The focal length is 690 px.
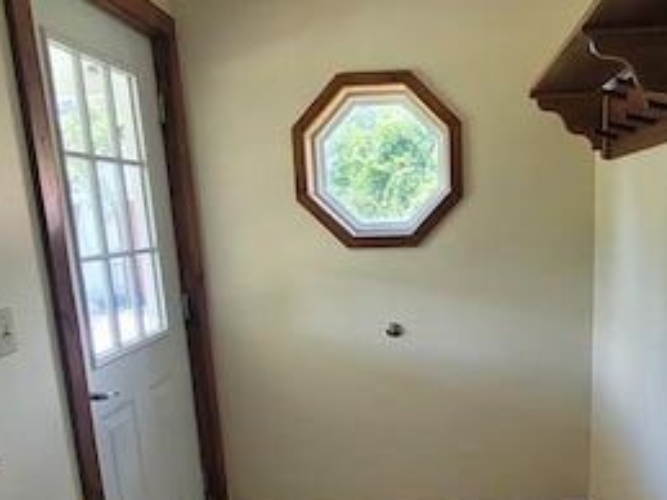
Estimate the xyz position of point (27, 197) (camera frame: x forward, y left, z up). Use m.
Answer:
(1.83, 0.71, 0.10)

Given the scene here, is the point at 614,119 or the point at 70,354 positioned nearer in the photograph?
the point at 70,354

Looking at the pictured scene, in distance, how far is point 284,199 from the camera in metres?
2.82

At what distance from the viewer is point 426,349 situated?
9.16 feet

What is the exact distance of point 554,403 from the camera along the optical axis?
8.95 feet

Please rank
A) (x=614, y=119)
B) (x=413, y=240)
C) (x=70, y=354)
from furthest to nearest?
(x=413, y=240) → (x=614, y=119) → (x=70, y=354)

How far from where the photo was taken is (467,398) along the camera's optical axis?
2.79 m

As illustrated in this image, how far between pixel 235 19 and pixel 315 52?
312 millimetres

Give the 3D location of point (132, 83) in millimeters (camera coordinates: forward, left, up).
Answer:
(2618, 651, 527)

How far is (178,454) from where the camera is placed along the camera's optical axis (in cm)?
267

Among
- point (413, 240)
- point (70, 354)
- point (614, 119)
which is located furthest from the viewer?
point (413, 240)

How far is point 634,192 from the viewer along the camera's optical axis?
2158 mm

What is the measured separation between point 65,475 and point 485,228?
67.3 inches

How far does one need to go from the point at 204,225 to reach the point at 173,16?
755mm

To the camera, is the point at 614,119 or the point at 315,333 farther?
the point at 315,333

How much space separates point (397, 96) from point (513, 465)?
5.16ft

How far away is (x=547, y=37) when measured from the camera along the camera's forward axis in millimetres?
2681

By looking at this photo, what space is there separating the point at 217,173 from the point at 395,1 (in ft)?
3.05

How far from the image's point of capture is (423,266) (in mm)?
2771

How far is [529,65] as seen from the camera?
269 cm

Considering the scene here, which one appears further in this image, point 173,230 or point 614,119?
point 173,230

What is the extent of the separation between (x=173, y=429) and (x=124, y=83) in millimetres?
1218

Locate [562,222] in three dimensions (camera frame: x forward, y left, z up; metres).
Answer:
(2.69, -0.92, 0.10)
